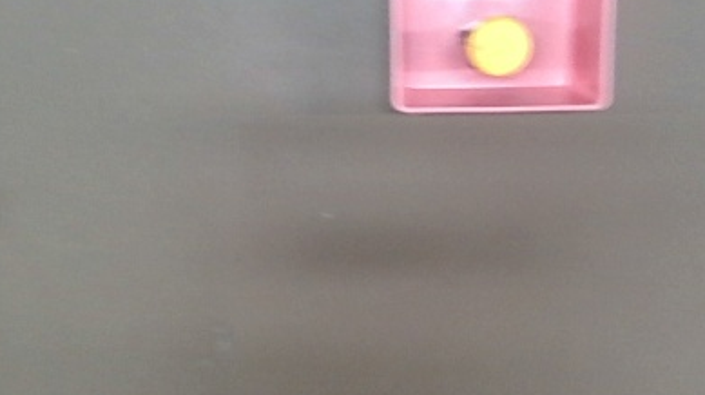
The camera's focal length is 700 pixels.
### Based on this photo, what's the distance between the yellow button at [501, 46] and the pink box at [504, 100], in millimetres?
84 mm.

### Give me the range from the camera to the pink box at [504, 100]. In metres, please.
0.524 m.

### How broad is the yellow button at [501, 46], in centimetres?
4.3 cm.

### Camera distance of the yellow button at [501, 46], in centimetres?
44.7 cm.

